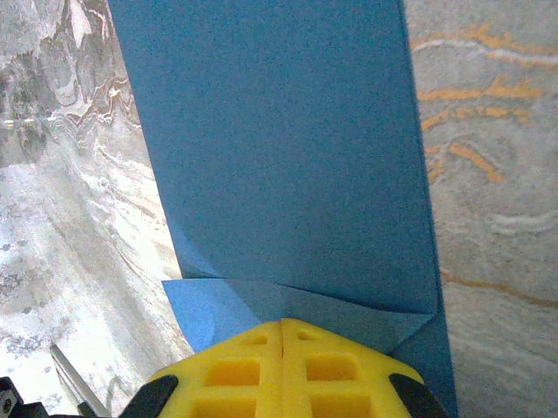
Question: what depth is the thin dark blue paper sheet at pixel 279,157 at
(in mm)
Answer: 78mm

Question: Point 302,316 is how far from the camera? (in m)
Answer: 0.09m

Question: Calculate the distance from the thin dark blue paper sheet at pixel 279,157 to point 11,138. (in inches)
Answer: 14in

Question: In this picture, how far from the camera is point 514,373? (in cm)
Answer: 5cm

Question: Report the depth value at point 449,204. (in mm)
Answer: 55mm

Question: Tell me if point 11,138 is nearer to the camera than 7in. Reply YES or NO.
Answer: NO

